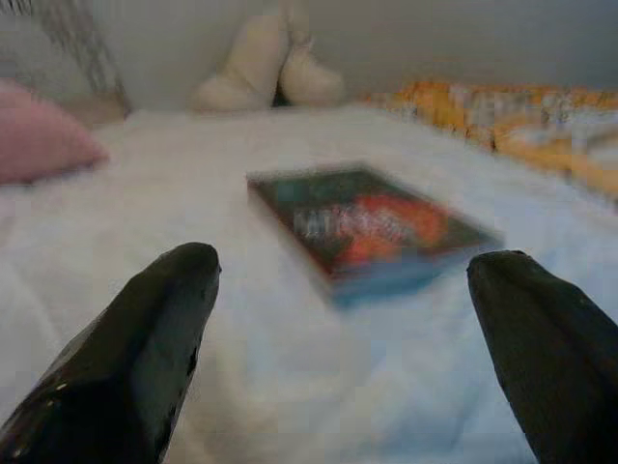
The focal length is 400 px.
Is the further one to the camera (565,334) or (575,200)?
(575,200)

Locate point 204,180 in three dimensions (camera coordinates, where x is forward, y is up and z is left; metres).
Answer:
(0.469, 0.064, 0.131)

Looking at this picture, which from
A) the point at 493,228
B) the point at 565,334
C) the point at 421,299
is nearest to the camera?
the point at 565,334

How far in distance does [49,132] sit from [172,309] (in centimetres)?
50.0

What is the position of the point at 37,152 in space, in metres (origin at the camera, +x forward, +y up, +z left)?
(0.447, 0.094, 0.318)

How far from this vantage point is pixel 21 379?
0.729 ft

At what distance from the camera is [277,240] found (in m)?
0.31

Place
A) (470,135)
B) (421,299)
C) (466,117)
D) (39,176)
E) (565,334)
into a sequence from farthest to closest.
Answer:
(466,117), (470,135), (39,176), (421,299), (565,334)

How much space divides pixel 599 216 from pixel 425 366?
23.9 centimetres

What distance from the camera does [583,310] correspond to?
6.9cm

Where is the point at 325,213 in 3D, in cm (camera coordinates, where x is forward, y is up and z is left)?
(33.8, 1.8, -1.1)

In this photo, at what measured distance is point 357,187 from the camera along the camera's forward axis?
1.324 feet

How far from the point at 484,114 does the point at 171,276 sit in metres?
0.92

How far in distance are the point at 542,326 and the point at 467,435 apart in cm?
17.7

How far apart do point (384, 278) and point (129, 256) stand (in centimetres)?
18.9

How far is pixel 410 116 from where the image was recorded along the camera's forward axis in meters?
0.92

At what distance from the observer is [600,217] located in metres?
0.34

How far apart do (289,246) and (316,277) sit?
44 millimetres

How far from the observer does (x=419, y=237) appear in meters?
0.30

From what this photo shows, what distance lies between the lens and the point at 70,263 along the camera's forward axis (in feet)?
0.93

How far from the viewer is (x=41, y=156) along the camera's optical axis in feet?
1.49

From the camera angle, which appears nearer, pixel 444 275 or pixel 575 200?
pixel 444 275

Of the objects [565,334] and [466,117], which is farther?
[466,117]
